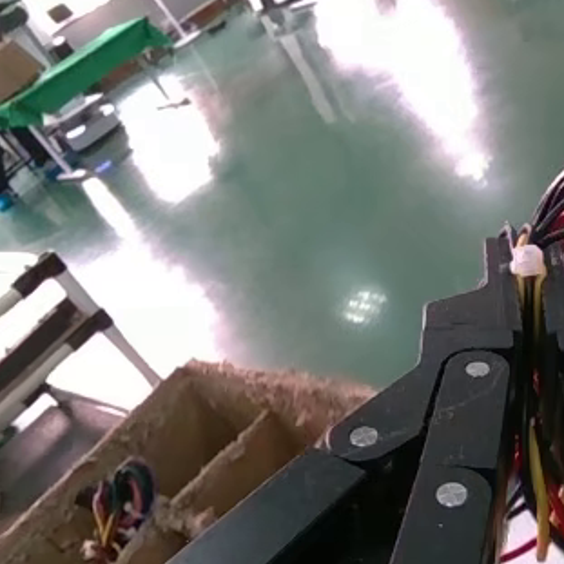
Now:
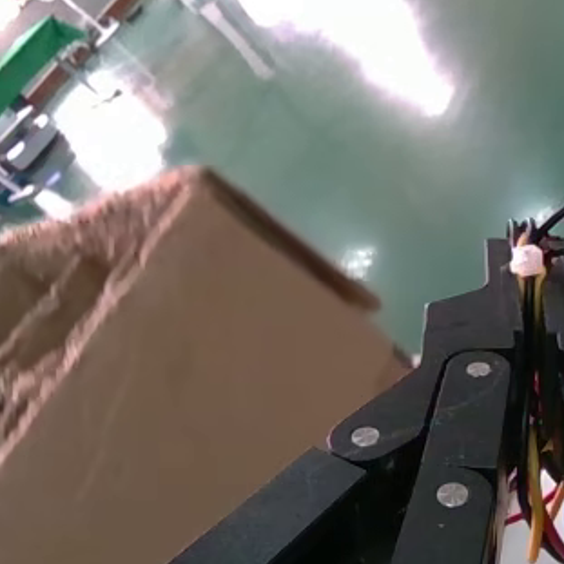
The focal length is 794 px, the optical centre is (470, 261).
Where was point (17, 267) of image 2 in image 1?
[194, 388]
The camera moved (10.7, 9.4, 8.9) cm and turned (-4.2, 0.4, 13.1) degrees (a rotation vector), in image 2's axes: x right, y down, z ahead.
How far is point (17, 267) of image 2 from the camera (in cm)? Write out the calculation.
In image 1: (194, 388)
Lens distortion: small
Without the rotation = (194, 388) rotated by (4.2, -0.4, -13.1) degrees = (220, 389)
Parallax in x = 220 - 17 = 203 px
Pixels from centre = 220 - 470 = -250 px
Depth = (focal length * move right - pixels from centre * move ahead) / parallax = (794 * 10.7 - (-250) * 8.9) / 203 = (8495.8 - (-2225)) / 203 = 10720.8 / 203 = 52.8 cm
